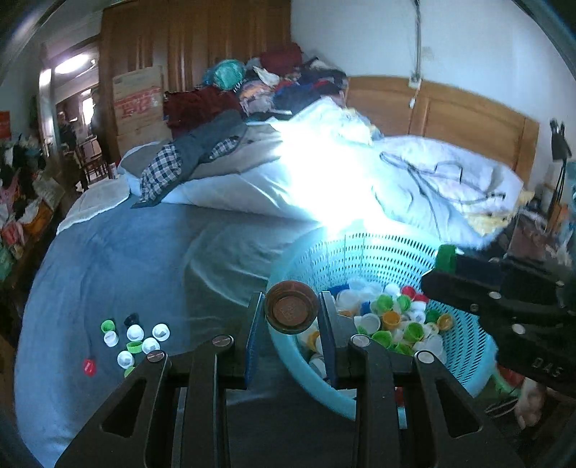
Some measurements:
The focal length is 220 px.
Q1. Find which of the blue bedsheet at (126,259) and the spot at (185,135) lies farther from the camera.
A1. The more distant is the spot at (185,135).

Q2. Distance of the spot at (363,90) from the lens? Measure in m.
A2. Maybe 1.269 metres.

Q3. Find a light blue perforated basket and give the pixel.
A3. (382,252)

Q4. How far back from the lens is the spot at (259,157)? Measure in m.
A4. 0.810 metres or so.

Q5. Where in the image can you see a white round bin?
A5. This image doesn't seem to have a white round bin in it.

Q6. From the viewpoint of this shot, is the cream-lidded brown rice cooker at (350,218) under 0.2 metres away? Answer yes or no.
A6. I don't see a cream-lidded brown rice cooker.

